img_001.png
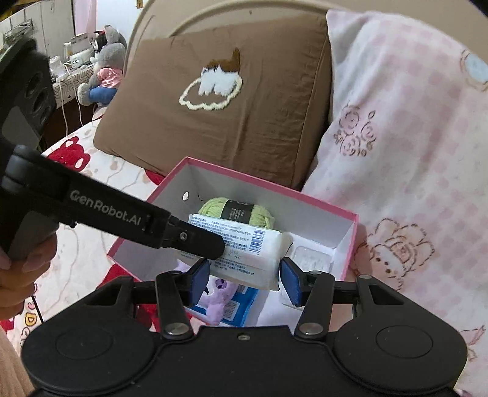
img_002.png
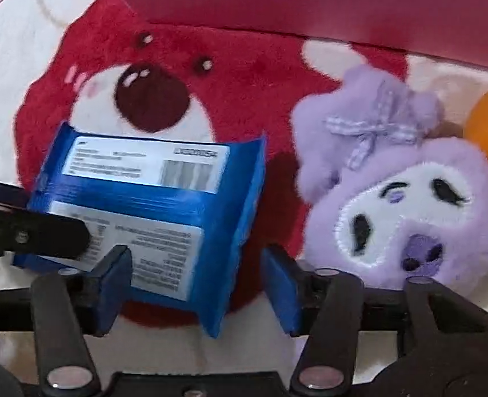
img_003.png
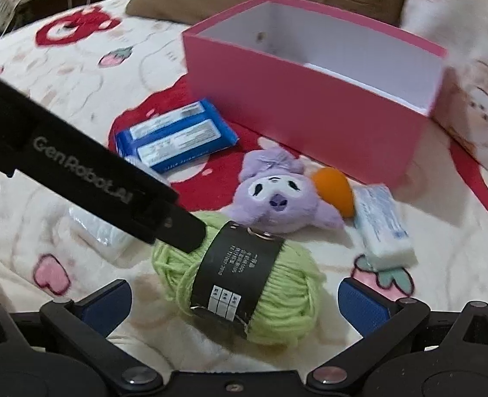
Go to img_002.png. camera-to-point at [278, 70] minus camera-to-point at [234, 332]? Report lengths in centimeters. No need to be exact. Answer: 4 cm more distance.
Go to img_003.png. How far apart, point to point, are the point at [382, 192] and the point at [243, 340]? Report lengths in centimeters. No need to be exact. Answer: Straight line: 19 cm.
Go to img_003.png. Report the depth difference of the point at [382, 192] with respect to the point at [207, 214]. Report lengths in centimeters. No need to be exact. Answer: Around 7 cm deeper.
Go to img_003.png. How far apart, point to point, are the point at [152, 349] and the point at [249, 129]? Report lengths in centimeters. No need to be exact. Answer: Around 27 cm.
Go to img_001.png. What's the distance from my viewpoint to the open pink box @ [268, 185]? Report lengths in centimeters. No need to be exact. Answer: That's 32 cm.
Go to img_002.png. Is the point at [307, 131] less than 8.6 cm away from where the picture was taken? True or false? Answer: False.
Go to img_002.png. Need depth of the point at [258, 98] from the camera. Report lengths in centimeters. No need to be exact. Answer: Somewhere near 20 cm.
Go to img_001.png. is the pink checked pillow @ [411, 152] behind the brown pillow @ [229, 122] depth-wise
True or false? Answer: False.
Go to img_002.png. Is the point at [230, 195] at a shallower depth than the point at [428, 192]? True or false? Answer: False.
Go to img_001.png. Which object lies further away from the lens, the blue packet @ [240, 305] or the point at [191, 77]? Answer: the point at [191, 77]
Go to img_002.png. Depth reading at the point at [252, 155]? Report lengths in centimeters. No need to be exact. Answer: About 15 cm from the camera.
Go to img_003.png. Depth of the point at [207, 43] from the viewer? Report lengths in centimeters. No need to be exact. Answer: Roughly 33 cm.
